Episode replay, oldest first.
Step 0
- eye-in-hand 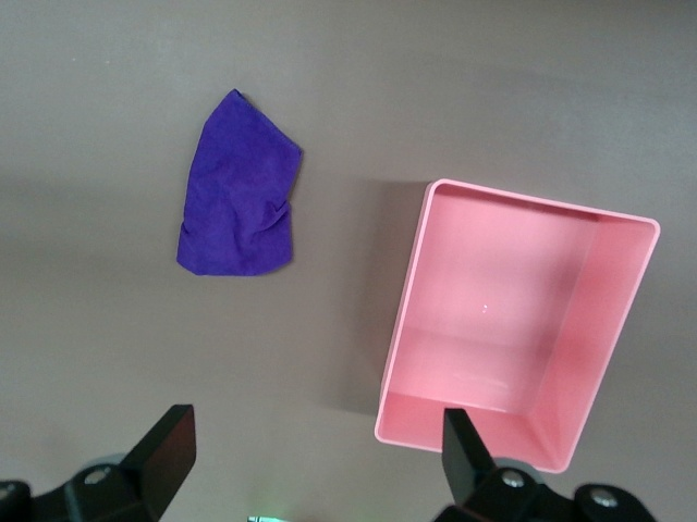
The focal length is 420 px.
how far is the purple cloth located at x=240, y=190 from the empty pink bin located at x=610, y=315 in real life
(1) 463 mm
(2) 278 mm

1

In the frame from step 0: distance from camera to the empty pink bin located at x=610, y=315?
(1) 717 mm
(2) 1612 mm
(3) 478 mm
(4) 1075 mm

3

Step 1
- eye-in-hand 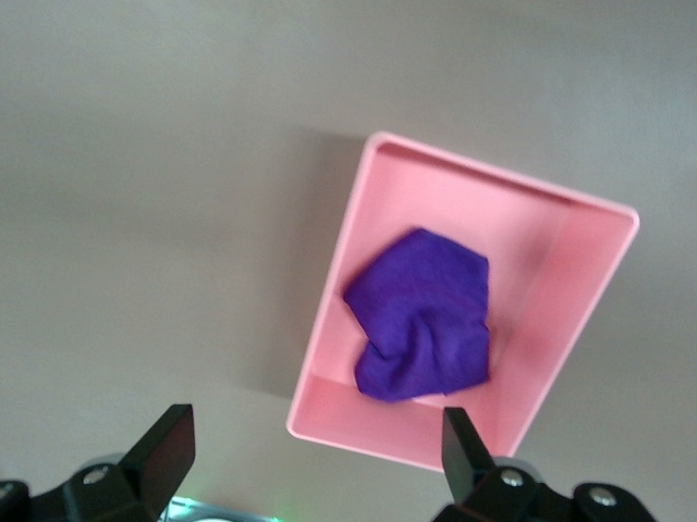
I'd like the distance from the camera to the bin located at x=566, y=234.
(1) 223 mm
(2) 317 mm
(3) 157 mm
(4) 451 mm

4

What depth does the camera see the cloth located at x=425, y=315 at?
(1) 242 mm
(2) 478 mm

2

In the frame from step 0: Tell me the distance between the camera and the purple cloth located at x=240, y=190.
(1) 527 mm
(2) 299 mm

1

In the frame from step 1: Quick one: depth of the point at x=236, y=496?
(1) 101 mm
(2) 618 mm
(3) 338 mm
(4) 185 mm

2

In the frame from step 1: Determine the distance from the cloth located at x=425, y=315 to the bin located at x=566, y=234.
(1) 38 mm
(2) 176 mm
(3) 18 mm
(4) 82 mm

2

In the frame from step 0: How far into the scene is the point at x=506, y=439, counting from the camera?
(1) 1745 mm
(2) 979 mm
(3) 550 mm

3

